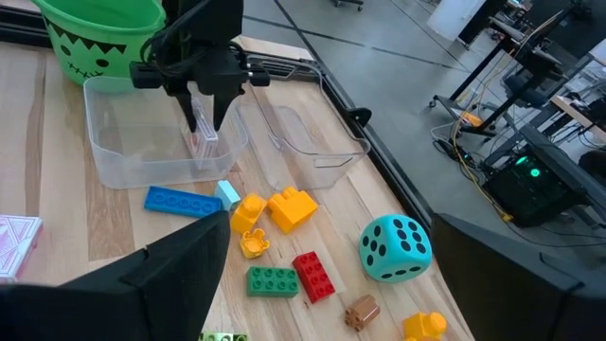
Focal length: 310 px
If this photo were mirrored by mistake, on which side of the cyan die at 394,241 would the green brick at 272,280 appear, right or left?
Answer: right
Would a line sliding down from the top of the photo reach the green brick at 272,280 before the orange brick at 294,206?
Answer: no
If a vertical line is drawn on the image halfway between the orange brick at 294,206 and the blue brick at 167,200, is the orange brick at 294,206 to its right or left?
Answer: right
In the camera image, which way does the gripper travel when it goes straight from the blue brick at 167,200 over to the orange brick at 294,206: left or right?
Answer: right
